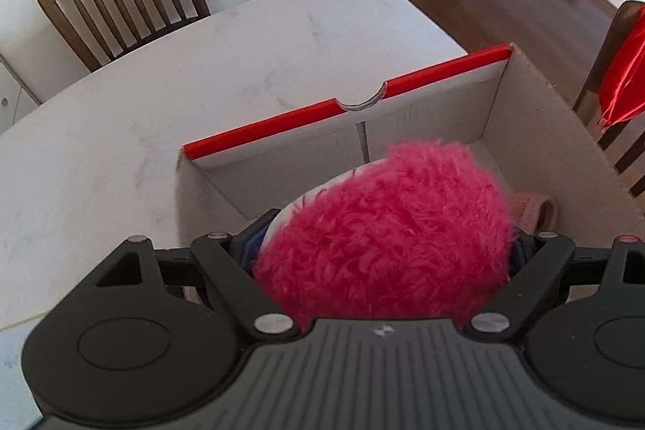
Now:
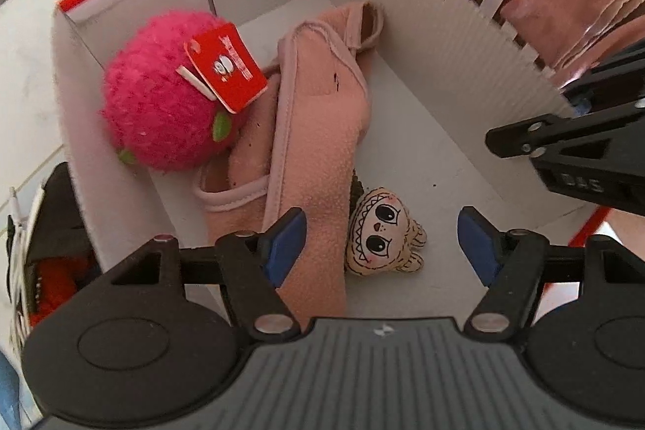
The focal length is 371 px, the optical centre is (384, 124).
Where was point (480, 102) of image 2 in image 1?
hidden
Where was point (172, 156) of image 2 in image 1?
hidden
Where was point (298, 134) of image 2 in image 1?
hidden
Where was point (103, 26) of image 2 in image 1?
[240, 175]
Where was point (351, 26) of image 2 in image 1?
[520, 217]
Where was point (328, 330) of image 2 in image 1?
on the gripper
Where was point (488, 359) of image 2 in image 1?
on the gripper
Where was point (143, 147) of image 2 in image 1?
hidden
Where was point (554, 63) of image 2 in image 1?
out of view
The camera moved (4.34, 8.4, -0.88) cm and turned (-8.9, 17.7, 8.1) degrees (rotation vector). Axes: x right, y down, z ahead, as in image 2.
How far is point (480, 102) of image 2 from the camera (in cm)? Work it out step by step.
Match in image 1: hidden, so can't triangulate
Depth ~ 22.9 cm
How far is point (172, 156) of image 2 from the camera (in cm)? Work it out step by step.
Match in image 1: hidden, so can't triangulate
Depth ~ 18.5 cm
